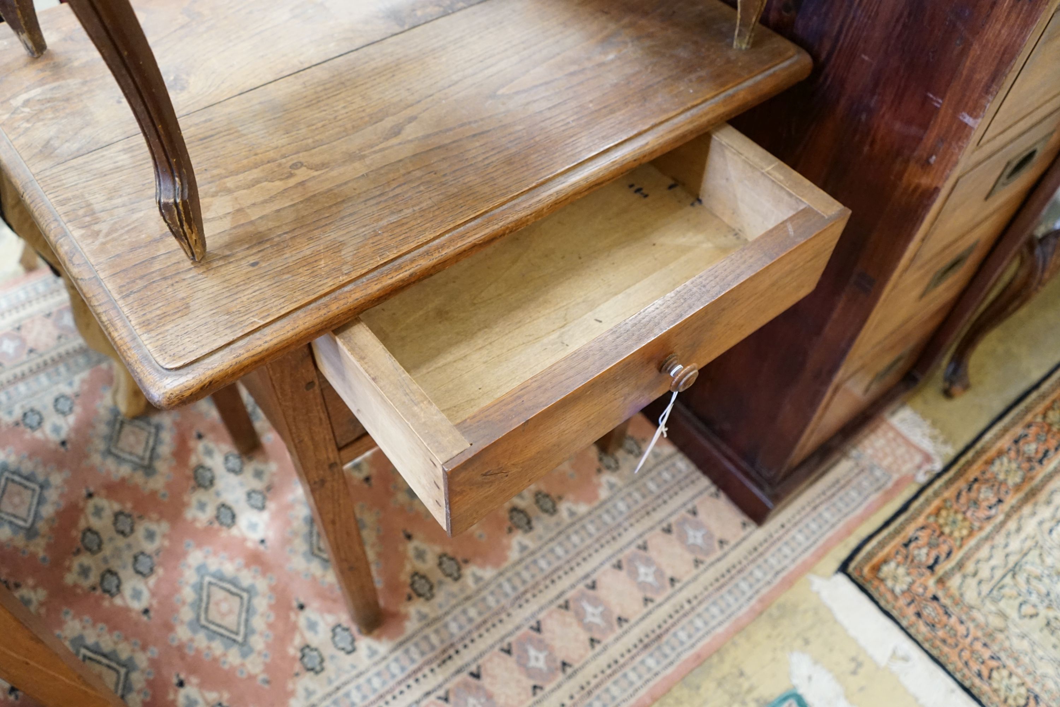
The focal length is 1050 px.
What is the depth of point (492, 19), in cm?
100.6
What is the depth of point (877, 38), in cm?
94.0
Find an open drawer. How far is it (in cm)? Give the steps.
Position in the image: (577, 320)
Edge pixels: (373, 434), (814, 189)
Size in the image = sqrt((814 - 373)^2 + (434 - 189)^2) = 504 px
Physical size: about 42.8 cm
Depth = focal length * physical size / size in the image = 1050 * 42.8 / 504 = 89.2 cm
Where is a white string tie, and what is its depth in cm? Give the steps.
Position in the image: (657, 431)
Edge pixels: (635, 473), (676, 391)
Size in the image = sqrt((676 - 635)^2 + (473 - 391)^2) = 92 px
Physical size: about 8.1 cm
Depth = focal length * physical size / size in the image = 1050 * 8.1 / 92 = 92.4 cm
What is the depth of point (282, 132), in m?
0.89
